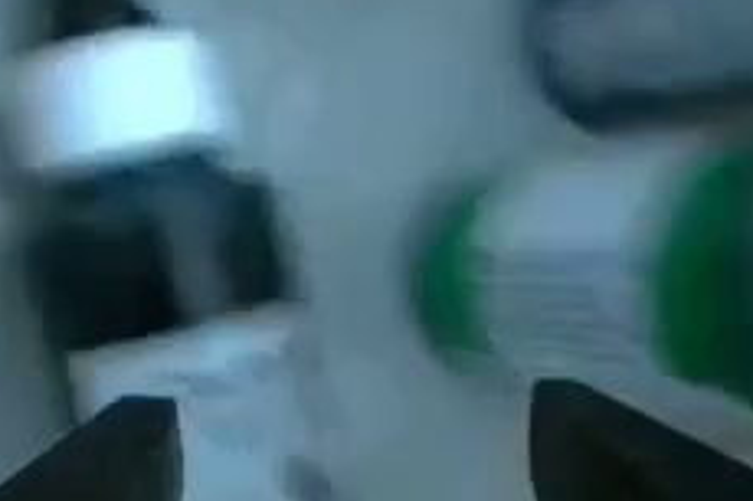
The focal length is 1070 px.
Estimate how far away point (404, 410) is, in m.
0.174
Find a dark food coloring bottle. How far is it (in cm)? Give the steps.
Position in the image: (155, 247)
Edge pixels: (63, 362), (296, 305)
Size in pixels = sqrt((296 - 63)^2 + (362 - 305)^2) = 240 px
Real size ≈ 3.0 cm
Depth = focal length * real size / size in pixels = 1070 * 3.0 / 240 = 13.4 cm
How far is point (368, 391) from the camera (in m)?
0.172
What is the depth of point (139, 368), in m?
0.127
